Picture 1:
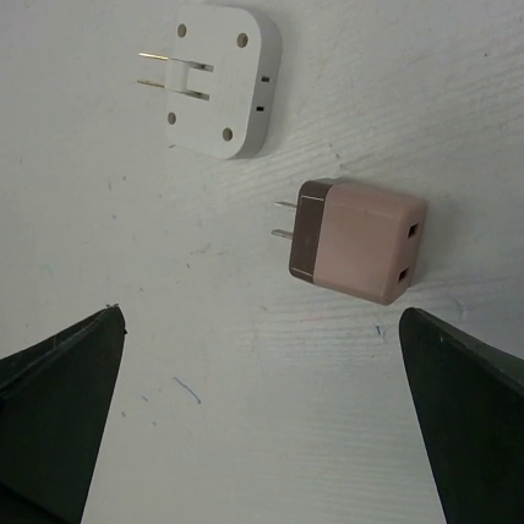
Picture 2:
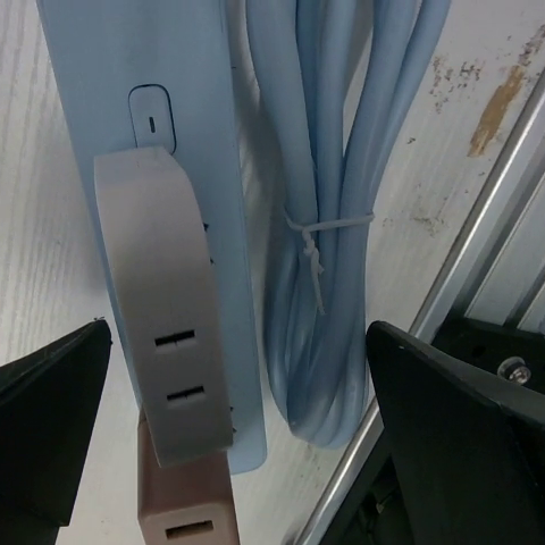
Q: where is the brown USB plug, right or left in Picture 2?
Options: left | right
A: left
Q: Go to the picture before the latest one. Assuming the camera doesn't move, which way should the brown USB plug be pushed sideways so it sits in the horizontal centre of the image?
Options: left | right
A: left
